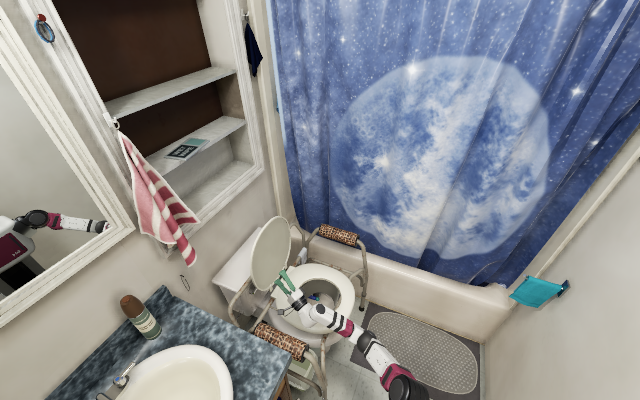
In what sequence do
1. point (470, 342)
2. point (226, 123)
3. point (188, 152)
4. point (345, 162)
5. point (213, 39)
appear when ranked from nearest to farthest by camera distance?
point (188, 152)
point (213, 39)
point (226, 123)
point (345, 162)
point (470, 342)

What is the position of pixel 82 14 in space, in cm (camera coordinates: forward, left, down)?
(78.3, 68.0, -53.1)

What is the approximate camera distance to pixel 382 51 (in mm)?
1078

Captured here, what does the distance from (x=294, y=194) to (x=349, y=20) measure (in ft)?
3.454

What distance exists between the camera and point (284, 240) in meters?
1.510

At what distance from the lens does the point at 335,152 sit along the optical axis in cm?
146.8

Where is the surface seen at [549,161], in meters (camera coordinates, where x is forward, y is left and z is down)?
(1.052, -0.884, -0.148)

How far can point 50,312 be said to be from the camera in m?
0.779

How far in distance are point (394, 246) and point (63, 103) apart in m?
1.605

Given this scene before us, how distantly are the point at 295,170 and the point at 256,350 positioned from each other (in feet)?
3.363

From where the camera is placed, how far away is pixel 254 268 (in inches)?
50.54

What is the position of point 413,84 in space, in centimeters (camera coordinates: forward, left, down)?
(108.5, -37.1, -45.9)

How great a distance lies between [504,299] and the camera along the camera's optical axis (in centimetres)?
157.9

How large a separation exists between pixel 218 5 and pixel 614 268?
5.529 ft

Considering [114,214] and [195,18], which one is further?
[195,18]

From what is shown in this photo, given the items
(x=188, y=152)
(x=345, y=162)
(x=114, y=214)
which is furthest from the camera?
(x=345, y=162)

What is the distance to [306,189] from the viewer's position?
1.706 m

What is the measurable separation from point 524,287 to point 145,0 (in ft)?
6.016

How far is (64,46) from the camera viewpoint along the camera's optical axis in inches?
25.69

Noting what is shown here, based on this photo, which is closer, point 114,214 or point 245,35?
point 114,214

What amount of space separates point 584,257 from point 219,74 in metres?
1.623

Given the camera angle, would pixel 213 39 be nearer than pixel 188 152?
No

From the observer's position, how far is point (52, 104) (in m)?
0.649
